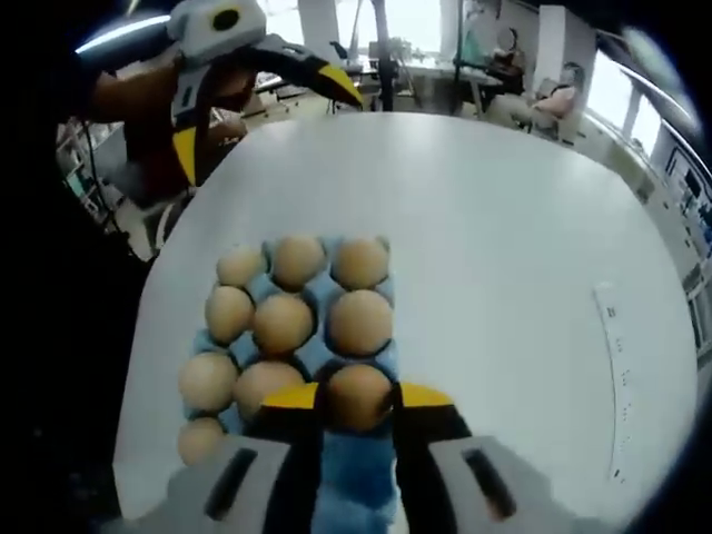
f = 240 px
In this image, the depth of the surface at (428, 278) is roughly 192 mm.
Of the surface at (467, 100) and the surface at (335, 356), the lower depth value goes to the surface at (335, 356).
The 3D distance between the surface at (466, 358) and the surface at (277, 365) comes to 129 mm.
